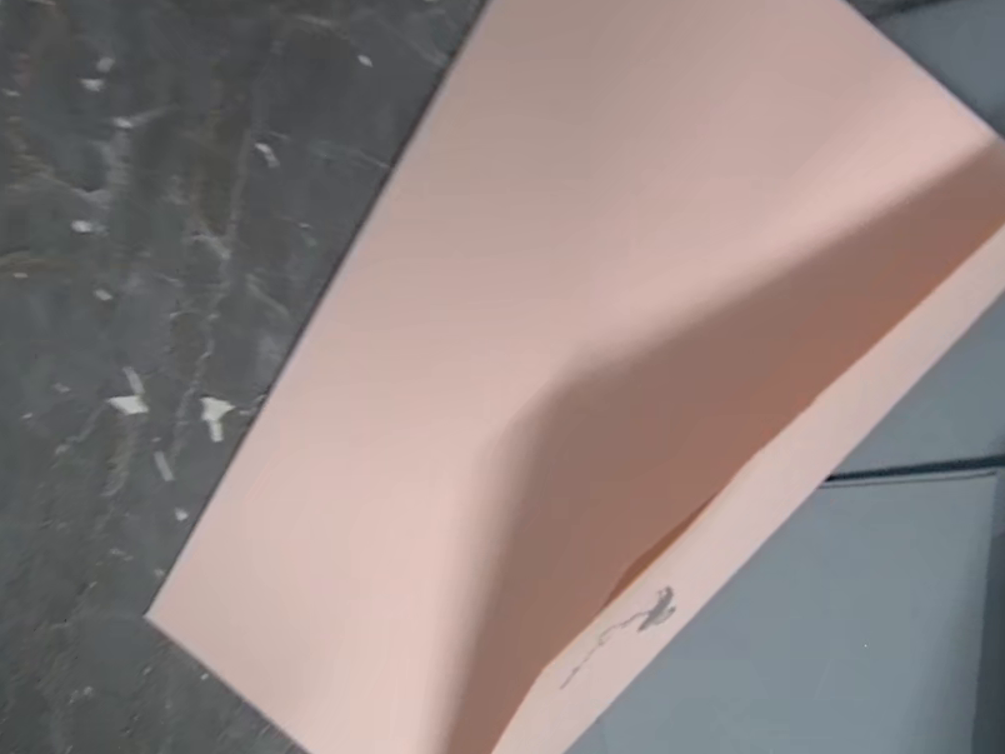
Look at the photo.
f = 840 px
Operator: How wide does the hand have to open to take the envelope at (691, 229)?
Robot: The physical width of the envelope at (691, 229) comes out to 0.113 meters.
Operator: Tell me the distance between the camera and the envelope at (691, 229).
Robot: The envelope at (691, 229) sits 0.178 meters from the camera.
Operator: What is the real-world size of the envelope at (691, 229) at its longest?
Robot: At full length, the envelope at (691, 229) measures close to 0.225 meters.
